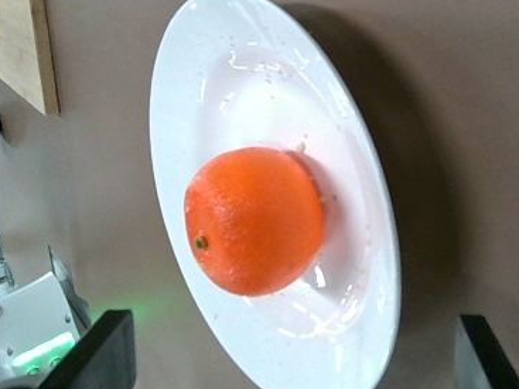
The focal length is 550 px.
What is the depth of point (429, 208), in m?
0.236
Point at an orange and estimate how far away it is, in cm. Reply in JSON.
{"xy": [252, 201], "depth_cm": 25.2}
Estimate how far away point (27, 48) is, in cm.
66.5
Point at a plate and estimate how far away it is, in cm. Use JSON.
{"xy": [242, 78], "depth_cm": 30.9}
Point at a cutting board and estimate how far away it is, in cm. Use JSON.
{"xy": [19, 54], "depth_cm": 70.3}
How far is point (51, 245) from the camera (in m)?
0.862
